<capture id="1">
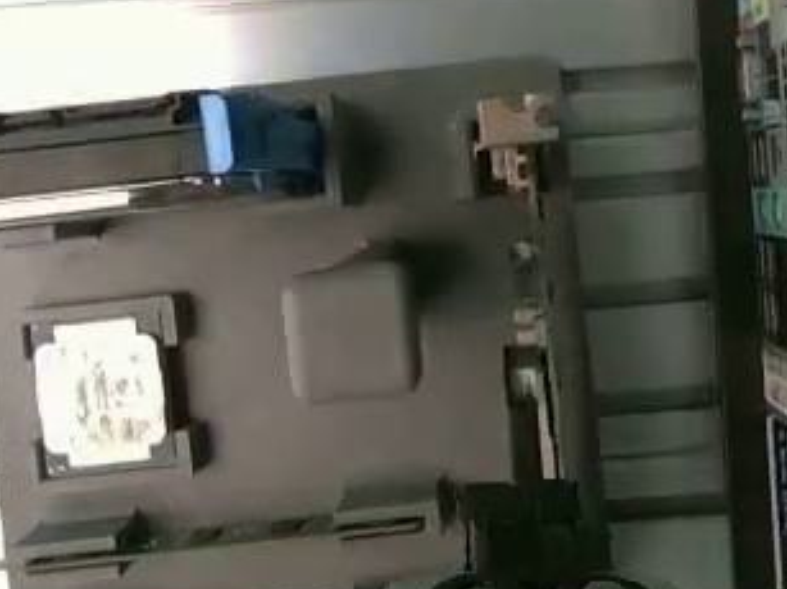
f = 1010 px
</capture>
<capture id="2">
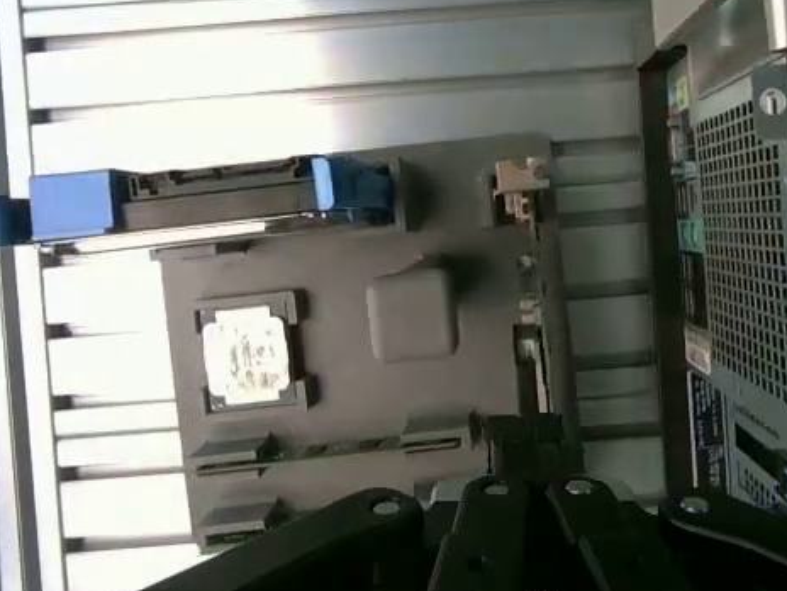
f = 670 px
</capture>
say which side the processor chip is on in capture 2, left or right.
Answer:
Left.
